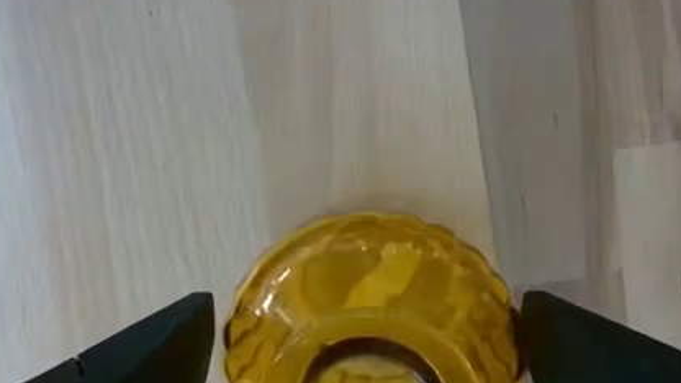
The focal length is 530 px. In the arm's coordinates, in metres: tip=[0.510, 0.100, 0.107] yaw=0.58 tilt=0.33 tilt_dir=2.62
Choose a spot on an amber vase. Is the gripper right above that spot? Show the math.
Amber vase: at (374, 369)
Going straight down, the gripper lands at: (374, 317)
Error right in the image ~ 0.001 m
Error up in the image ~ -0.006 m
Image right, in the arm's axes = (cos(yaw), sin(yaw)) = (cos(0.58), sin(0.58)) = (0.836, 0.548)
Image up, in the arm's axes = (-sin(yaw), cos(yaw)) = (-0.548, 0.836)
Move = error right * image right + error up * image up = 0.001 * (0.836, 0.548) + (-0.006) * (-0.548, 0.836) = (0.004, -0.004) m
New position = tip + move = (0.510, 0.100) + (0.004, -0.004) = (0.514, 0.096) m
Distance to move = sqrt(0.004**2 + (-0.004)**2) = 0.006 m
Lined up (within 0.02 m)? 0.006 < 0.02, so yes
